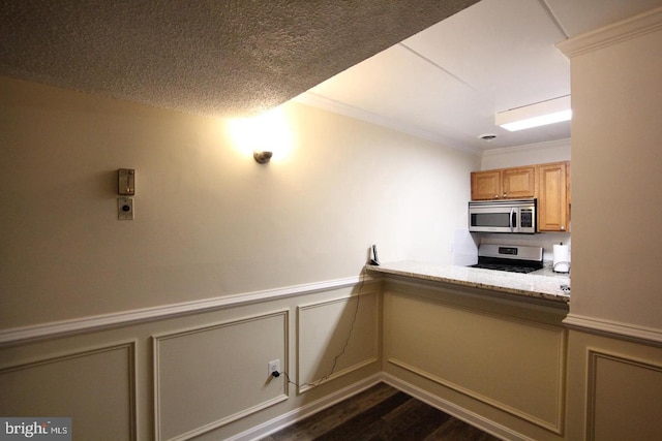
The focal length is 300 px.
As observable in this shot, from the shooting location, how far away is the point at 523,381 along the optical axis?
1.91m

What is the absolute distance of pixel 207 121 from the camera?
71.9 inches

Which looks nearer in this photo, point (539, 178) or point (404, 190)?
point (404, 190)

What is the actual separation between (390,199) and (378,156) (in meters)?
0.43

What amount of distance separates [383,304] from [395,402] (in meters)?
0.79

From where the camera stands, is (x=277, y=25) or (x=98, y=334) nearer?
(x=277, y=25)

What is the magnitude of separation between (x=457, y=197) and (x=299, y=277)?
2548 millimetres

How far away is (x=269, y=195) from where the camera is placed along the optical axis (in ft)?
6.84

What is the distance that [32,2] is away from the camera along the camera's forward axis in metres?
0.84

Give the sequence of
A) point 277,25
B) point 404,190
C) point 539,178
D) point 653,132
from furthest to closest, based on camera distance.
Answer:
point 539,178 → point 404,190 → point 653,132 → point 277,25

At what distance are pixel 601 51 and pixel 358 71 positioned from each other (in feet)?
4.06

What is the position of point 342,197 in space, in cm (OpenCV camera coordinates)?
(10, -19, 249)

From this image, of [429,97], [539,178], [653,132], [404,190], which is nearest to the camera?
[653,132]

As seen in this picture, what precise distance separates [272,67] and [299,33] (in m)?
0.27

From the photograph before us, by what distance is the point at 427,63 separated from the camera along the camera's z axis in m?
1.82

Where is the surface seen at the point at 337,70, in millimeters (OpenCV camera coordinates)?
(30, -666, 1321)

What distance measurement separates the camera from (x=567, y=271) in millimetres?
3494

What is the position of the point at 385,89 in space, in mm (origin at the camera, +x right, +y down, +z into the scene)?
(398, -962, 2178)

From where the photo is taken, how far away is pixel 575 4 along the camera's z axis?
128cm

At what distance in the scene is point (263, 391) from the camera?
2041mm

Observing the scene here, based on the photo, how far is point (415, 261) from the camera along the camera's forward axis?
9.58ft

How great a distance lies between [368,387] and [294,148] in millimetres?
2151
